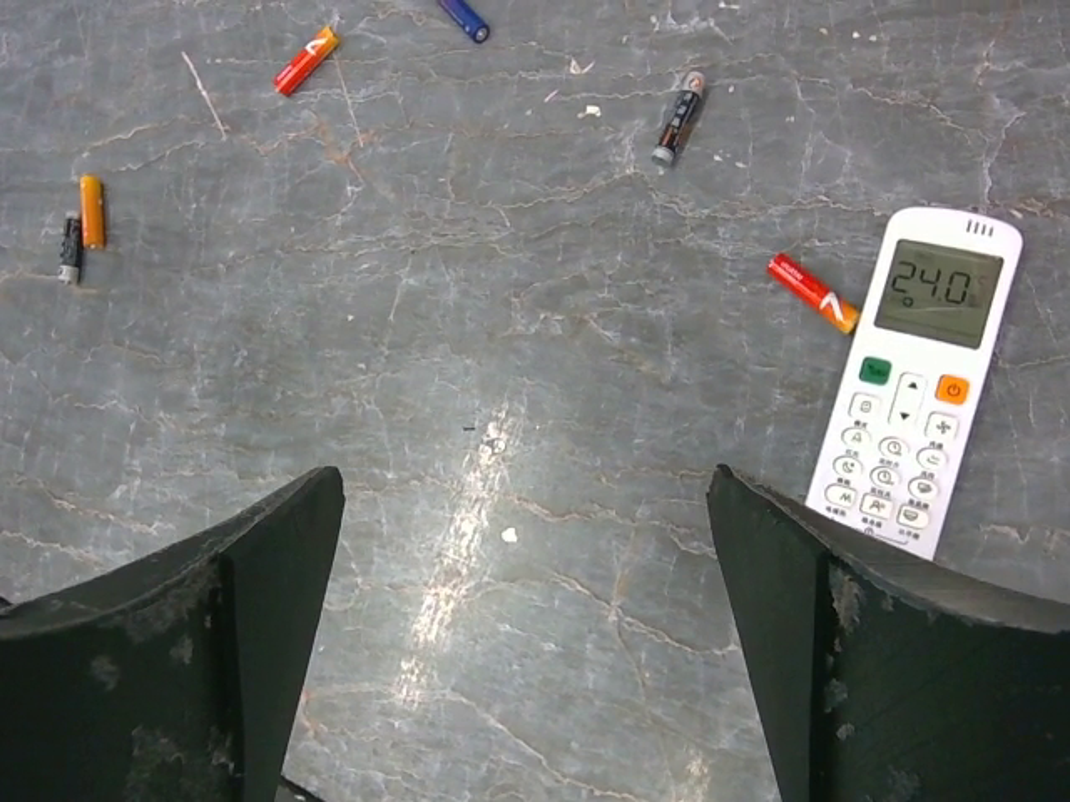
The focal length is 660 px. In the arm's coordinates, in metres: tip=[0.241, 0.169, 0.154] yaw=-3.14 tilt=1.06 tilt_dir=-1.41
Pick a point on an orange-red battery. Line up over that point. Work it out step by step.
Orange-red battery: at (786, 268)
Spot straight below the gripper: (615, 493)
Gap right in the image ~ 0.076 m
Gap up in the image ~ 0.091 m
Image right, in the arm's axes = (cos(yaw), sin(yaw)) = (cos(-3.14), sin(-3.14)) = (-1.000, -0.002)
Image up, in the arm's axes = (-sin(yaw), cos(yaw)) = (0.002, -1.000)
Move = gap right * image right + gap up * image up = 0.076 * (-1.000, -0.002) + 0.091 * (0.002, -1.000) = (-0.076, -0.091) m
Goal = tip + move = (0.241, 0.169) + (-0.076, -0.091) = (0.165, 0.078) m
Distance to move = sqrt((-0.076)**2 + (-0.091)**2) = 0.119 m
Lined up already (within 0.02 m)? 0.119 >= 0.02, so no
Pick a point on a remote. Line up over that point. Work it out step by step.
Remote: at (920, 358)
Spot straight below the gripper: (615, 493)
Gap right in the image ~ 0.119 m
Gap up in the image ~ 0.048 m
Image right, in the arm's axes = (cos(yaw), sin(yaw)) = (cos(-3.14), sin(-3.14)) = (-1.000, -0.002)
Image up, in the arm's axes = (-sin(yaw), cos(yaw)) = (0.002, -1.000)
Move = gap right * image right + gap up * image up = 0.119 * (-1.000, -0.002) + 0.048 * (0.002, -1.000) = (-0.119, -0.048) m
Goal = tip + move = (0.241, 0.169) + (-0.119, -0.048) = (0.122, 0.121) m
Distance to move = sqrt((-0.119)**2 + (-0.048)**2) = 0.128 m
Lined up already (within 0.02 m)? 0.128 >= 0.02, so no
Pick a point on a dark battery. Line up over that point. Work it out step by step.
Dark battery: at (689, 101)
Spot straight below the gripper: (615, 493)
Gap right in the image ~ 0.040 m
Gap up in the image ~ 0.173 m
Image right, in the arm's axes = (cos(yaw), sin(yaw)) = (cos(-3.14), sin(-3.14)) = (-1.000, -0.002)
Image up, in the arm's axes = (-sin(yaw), cos(yaw)) = (0.002, -1.000)
Move = gap right * image right + gap up * image up = 0.040 * (-1.000, -0.002) + 0.173 * (0.002, -1.000) = (-0.040, -0.173) m
Goal = tip + move = (0.241, 0.169) + (-0.040, -0.173) = (0.201, -0.004) m
Distance to move = sqrt((-0.040)**2 + (-0.173)**2) = 0.178 m
Lined up already (within 0.02 m)? 0.178 >= 0.02, so no
